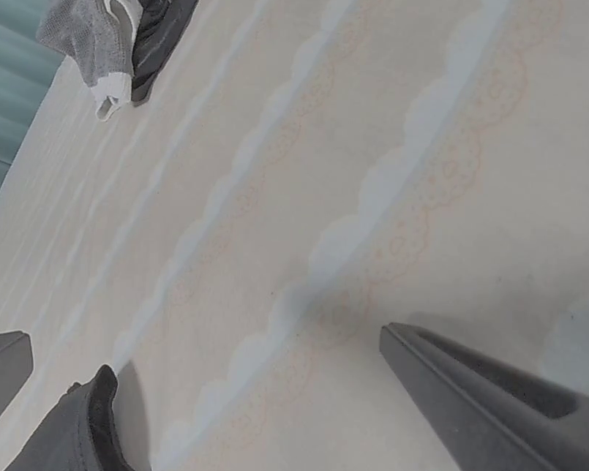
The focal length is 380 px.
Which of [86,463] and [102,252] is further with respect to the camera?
[102,252]

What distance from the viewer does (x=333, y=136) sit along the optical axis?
0.153 metres

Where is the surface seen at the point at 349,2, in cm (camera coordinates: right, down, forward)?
(3.1, -10.8, 16.3)

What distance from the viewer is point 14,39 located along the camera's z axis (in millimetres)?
1095

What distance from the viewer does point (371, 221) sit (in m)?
0.133

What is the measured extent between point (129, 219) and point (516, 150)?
0.241m

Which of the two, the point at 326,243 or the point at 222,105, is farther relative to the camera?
the point at 222,105

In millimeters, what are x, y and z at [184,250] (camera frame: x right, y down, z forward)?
(-59, 9, 203)

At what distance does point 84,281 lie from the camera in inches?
11.30

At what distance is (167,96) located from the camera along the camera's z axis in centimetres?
27.7

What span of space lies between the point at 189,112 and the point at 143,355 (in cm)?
15.9

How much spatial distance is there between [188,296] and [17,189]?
837 mm

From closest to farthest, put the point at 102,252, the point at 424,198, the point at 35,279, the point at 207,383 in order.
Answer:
1. the point at 424,198
2. the point at 207,383
3. the point at 102,252
4. the point at 35,279

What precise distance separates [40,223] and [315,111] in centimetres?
47.0

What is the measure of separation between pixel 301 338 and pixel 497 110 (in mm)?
98

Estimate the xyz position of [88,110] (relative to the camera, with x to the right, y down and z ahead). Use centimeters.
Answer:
(-28.7, -16.9, 46.0)

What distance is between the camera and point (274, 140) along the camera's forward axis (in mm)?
176

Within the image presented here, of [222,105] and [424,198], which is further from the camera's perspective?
[222,105]

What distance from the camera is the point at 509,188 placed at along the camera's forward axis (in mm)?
104

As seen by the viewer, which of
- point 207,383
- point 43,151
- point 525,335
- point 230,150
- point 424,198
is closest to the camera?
point 525,335

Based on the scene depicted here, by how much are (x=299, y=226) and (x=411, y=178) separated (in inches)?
1.89

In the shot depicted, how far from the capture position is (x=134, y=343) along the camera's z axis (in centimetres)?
21.0

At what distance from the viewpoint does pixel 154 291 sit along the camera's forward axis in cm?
21.1
